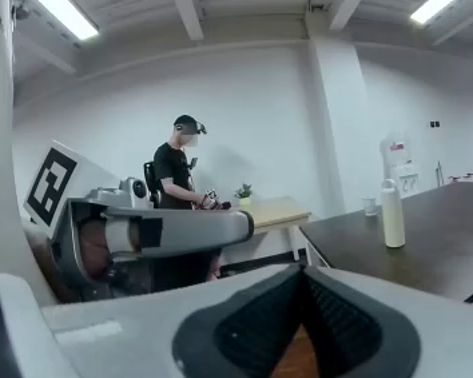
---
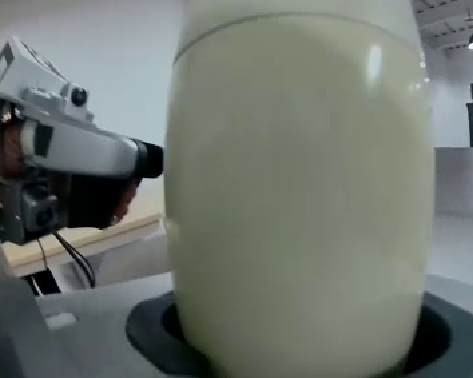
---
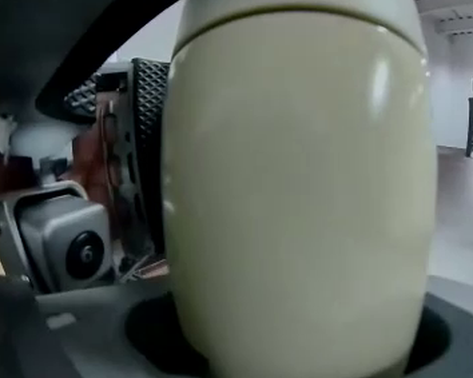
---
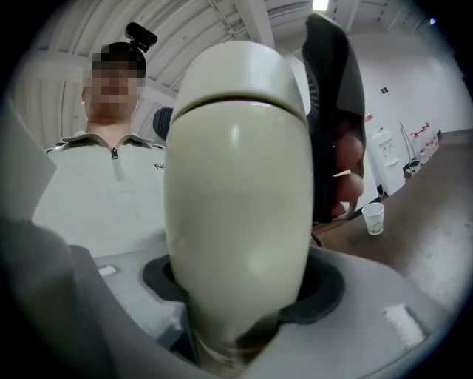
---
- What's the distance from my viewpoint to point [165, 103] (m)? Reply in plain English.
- It's about 1.1 m away.
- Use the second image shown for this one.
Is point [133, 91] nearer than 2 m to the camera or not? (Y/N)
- Y
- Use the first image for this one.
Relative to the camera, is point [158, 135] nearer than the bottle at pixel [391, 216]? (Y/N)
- N
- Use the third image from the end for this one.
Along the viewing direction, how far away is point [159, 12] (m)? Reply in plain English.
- 1.3 m from the camera.
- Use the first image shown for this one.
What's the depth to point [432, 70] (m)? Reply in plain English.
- The depth is 1.7 m.
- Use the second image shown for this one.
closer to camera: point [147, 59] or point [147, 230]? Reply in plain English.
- Point [147, 230] is closest.
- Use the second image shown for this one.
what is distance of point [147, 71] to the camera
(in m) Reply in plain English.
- Roughly 1.4 m.
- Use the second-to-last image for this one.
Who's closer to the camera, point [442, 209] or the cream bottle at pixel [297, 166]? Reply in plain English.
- Pretty sure it's the cream bottle at pixel [297, 166].
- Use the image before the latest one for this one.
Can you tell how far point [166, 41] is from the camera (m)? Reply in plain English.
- Roughly 1.3 m from the viewpoint.
